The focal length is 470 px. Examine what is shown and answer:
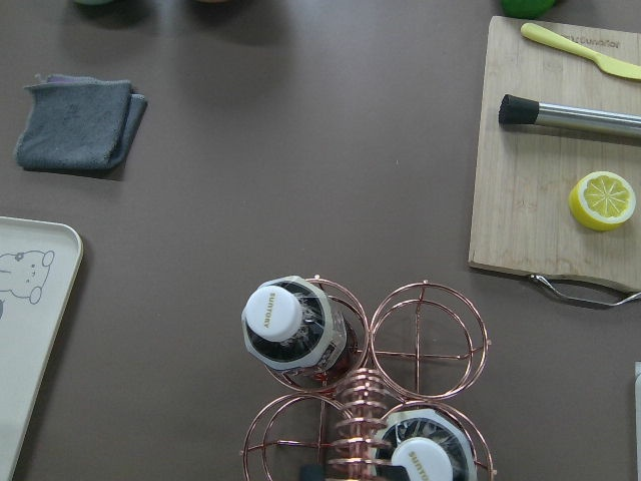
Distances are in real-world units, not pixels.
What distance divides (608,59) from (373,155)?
316 millimetres

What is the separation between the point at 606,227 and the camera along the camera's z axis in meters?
0.47

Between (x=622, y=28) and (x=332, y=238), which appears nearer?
(x=332, y=238)

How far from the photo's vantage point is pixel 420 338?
470 mm

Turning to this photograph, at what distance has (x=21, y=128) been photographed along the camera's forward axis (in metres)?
0.57

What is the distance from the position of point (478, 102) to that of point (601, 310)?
0.889 feet

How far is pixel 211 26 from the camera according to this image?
2.019 ft

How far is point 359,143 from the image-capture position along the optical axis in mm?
549

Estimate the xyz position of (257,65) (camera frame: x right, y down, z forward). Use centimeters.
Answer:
(-8.0, -22.6, 59.2)

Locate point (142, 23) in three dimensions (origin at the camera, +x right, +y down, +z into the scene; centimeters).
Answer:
(-23.8, -29.4, 62.1)

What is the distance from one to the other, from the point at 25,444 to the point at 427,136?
531 millimetres

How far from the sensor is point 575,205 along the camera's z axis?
482mm

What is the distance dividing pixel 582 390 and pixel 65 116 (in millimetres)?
646

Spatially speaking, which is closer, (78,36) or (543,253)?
(543,253)

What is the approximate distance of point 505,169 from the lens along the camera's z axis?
514mm

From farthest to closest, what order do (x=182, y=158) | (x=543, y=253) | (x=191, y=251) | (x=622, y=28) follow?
(x=622, y=28), (x=182, y=158), (x=191, y=251), (x=543, y=253)

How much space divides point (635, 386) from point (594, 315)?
0.07 meters

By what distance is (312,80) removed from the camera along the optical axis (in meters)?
0.58

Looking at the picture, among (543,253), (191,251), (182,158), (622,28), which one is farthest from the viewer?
(622,28)

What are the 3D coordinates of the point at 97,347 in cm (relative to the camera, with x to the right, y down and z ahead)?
(-23.0, 10.7, 47.9)

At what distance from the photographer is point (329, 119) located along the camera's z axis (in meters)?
0.56

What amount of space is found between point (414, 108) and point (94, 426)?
1.604ft

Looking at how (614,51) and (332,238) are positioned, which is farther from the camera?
(614,51)
